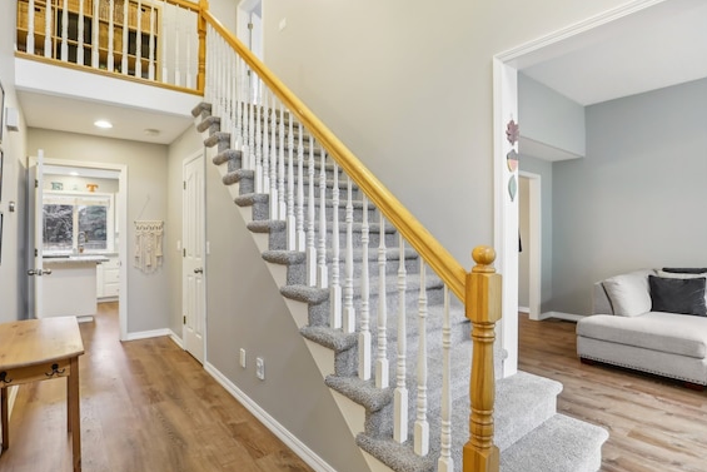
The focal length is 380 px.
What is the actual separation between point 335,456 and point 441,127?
7.01 feet

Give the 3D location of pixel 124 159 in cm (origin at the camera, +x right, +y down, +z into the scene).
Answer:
(-281, -94, 462)

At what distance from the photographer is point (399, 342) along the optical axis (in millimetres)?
1541

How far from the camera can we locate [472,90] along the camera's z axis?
2461 millimetres

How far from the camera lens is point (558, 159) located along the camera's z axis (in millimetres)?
5663

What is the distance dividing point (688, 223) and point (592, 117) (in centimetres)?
181

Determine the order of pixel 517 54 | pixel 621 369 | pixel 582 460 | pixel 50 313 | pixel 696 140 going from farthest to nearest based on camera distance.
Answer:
pixel 50 313 > pixel 696 140 > pixel 621 369 > pixel 517 54 > pixel 582 460

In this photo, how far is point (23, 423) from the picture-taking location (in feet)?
8.57

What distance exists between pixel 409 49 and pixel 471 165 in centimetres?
113

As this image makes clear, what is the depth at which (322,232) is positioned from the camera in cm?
203

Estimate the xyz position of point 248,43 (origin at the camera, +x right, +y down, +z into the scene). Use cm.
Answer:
(-163, -298, 586)

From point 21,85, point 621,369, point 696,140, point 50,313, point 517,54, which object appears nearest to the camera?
point 517,54

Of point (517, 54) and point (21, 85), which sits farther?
point (21, 85)

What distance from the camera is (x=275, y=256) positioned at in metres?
2.20

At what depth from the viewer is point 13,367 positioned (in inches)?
60.3

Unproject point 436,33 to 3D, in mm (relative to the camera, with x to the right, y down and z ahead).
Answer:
(579, -1431, 2716)

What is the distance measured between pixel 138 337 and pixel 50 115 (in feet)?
8.77

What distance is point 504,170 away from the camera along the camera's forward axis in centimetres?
229

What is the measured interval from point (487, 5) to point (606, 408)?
293 cm

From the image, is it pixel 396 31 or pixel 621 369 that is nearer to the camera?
pixel 396 31

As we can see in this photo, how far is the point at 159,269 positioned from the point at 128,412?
2411mm

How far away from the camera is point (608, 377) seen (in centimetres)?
354

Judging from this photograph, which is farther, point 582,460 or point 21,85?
point 21,85
